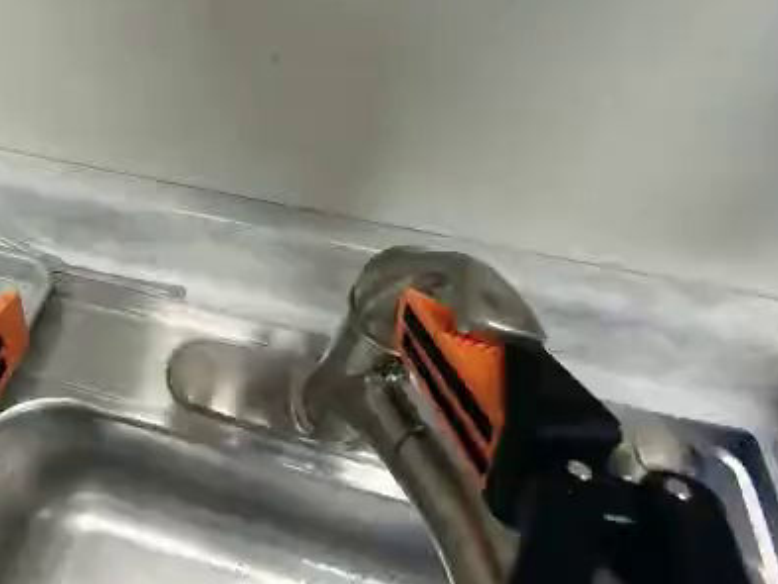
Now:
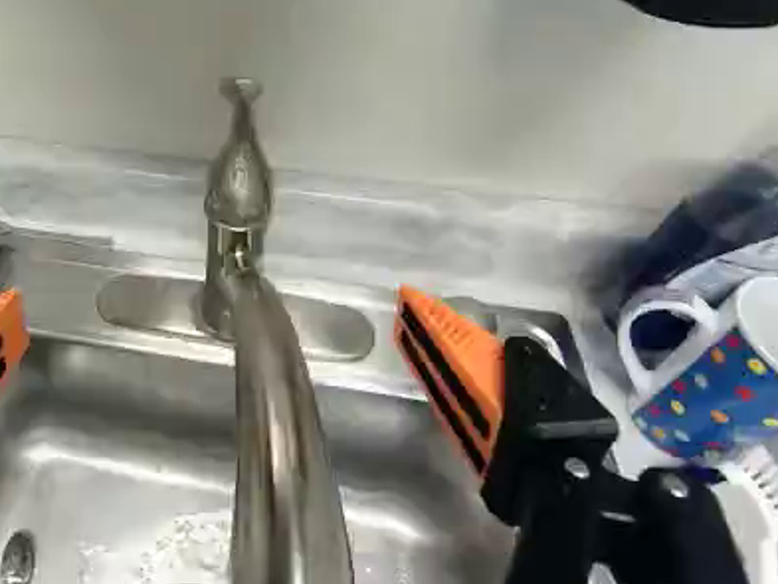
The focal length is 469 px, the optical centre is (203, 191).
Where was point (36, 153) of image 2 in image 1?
[101, 185]
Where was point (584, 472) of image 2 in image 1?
on the gripper
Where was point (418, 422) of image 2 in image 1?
hidden
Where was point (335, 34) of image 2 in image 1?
[558, 77]
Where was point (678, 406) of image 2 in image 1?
out of view
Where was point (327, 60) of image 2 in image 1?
[532, 109]
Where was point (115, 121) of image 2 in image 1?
[207, 157]
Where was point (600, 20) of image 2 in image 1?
out of view
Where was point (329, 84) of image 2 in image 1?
[522, 139]
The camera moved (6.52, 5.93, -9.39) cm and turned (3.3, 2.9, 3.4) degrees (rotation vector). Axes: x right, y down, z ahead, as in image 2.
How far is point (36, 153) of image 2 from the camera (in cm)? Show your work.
Match in image 1: (101, 185)
Lens distortion: small
Without the rotation = (101, 185) rotated by (-3.3, -2.9, -3.4) degrees = (76, 219)
Shift in y = 219 - 153 = 66 px
Pixels from centre = 219 - 191 = 28 px
Depth = (focal length * move down - pixels from centre * move ahead) / shift = (469 * 5.93 - 28 * (-9.39)) / 66 = (2781.17 - (-262.92)) / 66 = 3044.09 / 66 = 46.1 cm
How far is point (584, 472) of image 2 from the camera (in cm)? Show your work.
Match in image 1: it moves with the camera, so can't triangulate
Estimated depth ~ 10.0 cm
